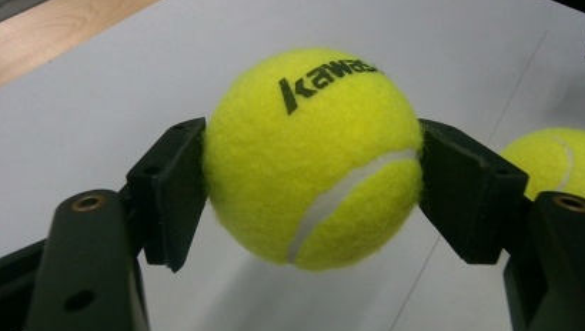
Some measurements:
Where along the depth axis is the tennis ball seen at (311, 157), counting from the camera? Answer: 6.2 centimetres
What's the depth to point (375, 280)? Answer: 17.6 centimetres
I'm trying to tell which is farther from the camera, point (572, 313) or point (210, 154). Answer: point (210, 154)
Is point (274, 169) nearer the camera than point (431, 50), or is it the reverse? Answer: point (274, 169)
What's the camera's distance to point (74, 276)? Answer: 5.1 centimetres
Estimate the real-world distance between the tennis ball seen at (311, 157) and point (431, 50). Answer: 27.4 centimetres
